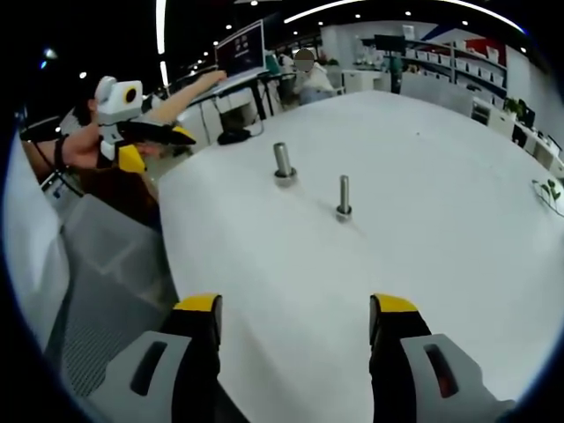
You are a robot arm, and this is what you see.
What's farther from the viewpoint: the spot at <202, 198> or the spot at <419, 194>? spot at <202, 198>
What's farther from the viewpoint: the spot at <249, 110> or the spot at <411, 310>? spot at <249, 110>
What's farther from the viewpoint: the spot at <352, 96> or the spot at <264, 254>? spot at <352, 96>
